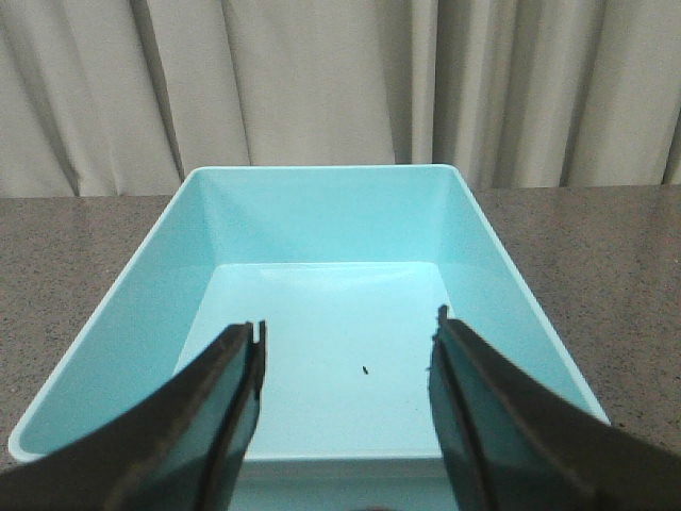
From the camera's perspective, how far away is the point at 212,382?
88 mm

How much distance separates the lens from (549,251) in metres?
0.537

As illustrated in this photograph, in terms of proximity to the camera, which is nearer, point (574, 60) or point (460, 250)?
point (460, 250)

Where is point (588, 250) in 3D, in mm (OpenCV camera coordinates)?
(254, 19, 538)

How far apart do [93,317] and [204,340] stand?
14.6cm

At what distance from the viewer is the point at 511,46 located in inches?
25.24

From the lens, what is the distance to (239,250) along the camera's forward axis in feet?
1.663

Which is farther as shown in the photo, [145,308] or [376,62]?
[376,62]

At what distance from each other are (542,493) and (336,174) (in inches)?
16.35

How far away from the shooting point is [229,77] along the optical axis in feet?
2.002

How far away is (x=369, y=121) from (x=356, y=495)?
495 mm

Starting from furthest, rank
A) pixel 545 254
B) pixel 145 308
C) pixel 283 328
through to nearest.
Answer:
1. pixel 545 254
2. pixel 283 328
3. pixel 145 308

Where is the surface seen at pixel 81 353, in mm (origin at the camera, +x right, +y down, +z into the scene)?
(-127, 60, 257)

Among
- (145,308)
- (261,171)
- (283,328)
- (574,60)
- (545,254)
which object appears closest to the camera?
(145,308)

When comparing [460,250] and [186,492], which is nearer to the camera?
[186,492]

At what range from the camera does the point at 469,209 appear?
40.5 centimetres

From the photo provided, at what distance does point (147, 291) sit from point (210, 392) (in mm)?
276

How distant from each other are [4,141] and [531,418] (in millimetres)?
729

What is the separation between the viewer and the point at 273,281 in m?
0.486

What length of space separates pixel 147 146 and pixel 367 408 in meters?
0.448

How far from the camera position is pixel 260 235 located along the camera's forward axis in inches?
19.68

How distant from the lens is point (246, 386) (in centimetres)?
10.6

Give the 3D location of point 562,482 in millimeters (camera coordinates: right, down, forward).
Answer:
(26, 30, 63)
